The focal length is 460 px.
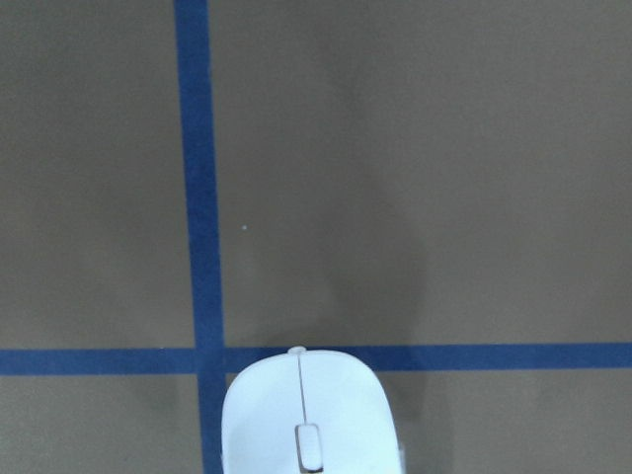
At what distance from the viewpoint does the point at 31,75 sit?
139 millimetres

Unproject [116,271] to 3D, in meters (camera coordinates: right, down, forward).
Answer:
(-0.066, 0.011, 0.152)

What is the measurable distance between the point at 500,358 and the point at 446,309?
1.06 inches

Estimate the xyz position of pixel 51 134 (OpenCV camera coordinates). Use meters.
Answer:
(-0.082, -0.033, 0.143)

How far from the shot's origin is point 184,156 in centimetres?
14.5

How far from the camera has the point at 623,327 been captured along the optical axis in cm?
15.9

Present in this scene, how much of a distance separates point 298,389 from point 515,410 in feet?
0.27

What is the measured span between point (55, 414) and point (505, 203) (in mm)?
171

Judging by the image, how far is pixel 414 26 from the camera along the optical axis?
138 mm

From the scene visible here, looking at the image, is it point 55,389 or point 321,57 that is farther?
point 55,389

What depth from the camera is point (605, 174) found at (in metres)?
0.15

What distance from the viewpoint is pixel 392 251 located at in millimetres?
152

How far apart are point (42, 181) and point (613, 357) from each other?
202 millimetres

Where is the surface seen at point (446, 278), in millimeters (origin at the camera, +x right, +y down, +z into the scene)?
(44, 14, 155)

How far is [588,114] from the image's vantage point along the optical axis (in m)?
0.14

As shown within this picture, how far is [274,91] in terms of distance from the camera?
5.56 inches

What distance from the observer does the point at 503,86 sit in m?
0.14

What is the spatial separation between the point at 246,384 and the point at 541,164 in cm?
11.8

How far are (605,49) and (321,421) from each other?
14.3cm
